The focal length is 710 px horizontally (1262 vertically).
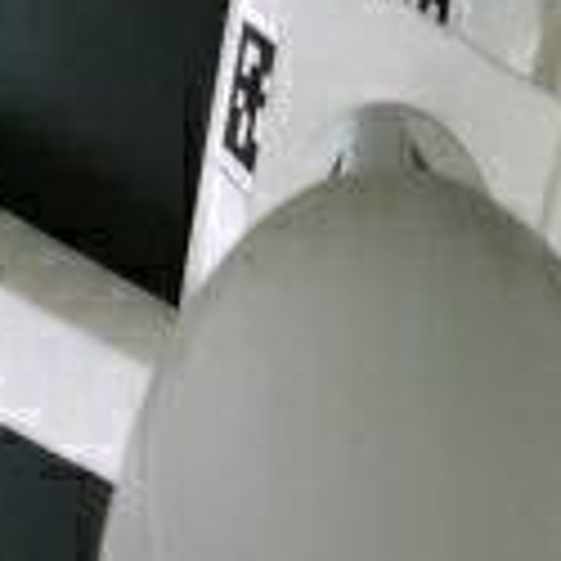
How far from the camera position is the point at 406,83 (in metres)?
0.136

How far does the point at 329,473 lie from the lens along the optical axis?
65mm

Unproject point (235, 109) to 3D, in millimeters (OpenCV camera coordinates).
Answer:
(-12, -25, 187)

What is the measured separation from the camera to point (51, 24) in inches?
7.82

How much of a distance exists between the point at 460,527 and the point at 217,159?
13.5cm

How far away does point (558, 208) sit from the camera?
0.171m

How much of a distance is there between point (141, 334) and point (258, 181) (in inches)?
2.44

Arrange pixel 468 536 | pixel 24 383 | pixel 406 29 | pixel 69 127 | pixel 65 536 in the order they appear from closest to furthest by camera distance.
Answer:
1. pixel 468 536
2. pixel 406 29
3. pixel 24 383
4. pixel 69 127
5. pixel 65 536

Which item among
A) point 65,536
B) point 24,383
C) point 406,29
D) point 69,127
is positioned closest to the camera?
point 406,29

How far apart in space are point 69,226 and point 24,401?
35mm

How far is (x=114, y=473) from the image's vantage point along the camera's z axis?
0.185m

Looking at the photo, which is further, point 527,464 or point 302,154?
point 302,154

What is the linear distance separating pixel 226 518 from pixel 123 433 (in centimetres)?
12.2

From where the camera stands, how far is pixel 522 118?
13.6 centimetres

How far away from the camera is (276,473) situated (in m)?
0.066

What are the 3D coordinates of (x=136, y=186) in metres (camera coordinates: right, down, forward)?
(-0.040, -0.015, 0.204)

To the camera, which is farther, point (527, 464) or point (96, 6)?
point (96, 6)

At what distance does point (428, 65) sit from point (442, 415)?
0.253 ft

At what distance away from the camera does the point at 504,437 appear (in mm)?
65

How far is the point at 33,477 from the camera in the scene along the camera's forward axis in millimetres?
221

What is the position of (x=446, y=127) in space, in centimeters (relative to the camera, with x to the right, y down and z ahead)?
(3.2, -1.6, 13.4)

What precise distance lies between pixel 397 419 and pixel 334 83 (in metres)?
0.076

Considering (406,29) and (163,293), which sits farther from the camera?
(163,293)
